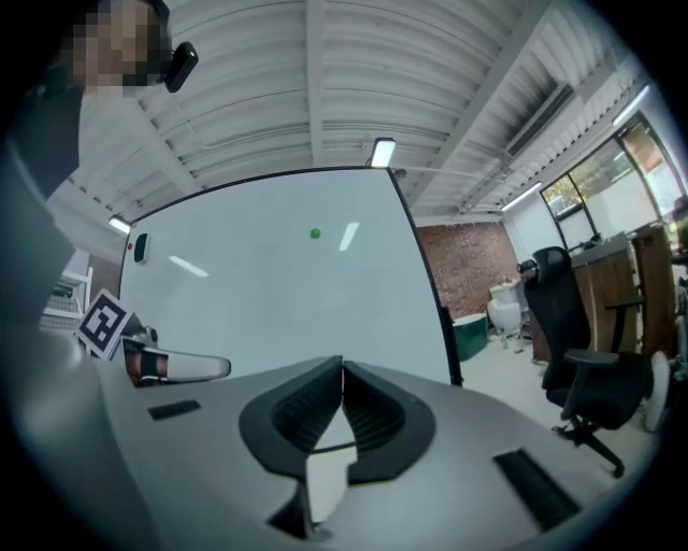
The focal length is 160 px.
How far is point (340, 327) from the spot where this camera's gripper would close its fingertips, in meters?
0.333

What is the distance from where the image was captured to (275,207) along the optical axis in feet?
1.627

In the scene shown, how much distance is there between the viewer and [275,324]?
15.95 inches

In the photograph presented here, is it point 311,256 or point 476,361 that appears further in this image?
point 476,361

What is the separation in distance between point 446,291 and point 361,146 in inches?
114.70

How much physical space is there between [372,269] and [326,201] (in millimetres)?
277

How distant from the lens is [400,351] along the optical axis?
428 mm

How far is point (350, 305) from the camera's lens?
17.55 inches

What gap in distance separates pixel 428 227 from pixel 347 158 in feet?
7.610

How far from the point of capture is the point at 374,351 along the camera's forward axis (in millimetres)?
420

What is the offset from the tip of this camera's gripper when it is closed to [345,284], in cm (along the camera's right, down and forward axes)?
(1.2, -2.0, 35.2)

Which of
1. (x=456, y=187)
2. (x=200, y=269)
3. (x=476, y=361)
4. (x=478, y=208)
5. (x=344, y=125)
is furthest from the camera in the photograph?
(x=478, y=208)

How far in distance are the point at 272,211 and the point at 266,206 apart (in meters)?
0.035

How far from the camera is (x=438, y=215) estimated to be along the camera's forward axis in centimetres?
329.1

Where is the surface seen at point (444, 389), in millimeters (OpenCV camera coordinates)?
(55, 63, 69)

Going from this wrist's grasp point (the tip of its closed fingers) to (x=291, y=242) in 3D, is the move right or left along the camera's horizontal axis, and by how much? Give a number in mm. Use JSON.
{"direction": "left", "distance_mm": 149}

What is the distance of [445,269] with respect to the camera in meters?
3.030

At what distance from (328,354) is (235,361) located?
255 mm

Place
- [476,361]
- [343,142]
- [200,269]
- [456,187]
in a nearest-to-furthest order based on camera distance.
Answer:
[200,269], [343,142], [476,361], [456,187]

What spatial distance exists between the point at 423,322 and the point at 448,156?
2420 mm

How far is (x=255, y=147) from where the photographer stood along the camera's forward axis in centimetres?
135.5

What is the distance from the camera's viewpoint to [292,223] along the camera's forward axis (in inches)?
19.22

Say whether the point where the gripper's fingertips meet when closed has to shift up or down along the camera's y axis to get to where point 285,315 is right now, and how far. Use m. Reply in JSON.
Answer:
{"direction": "down", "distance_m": 0.062}

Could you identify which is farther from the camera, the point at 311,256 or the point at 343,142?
the point at 343,142

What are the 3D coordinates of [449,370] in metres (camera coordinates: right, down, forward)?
(0.345, 0.318, 0.427)

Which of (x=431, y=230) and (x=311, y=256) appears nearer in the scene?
(x=311, y=256)

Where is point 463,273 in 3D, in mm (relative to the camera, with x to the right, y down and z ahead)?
(2617, 22, 3073)
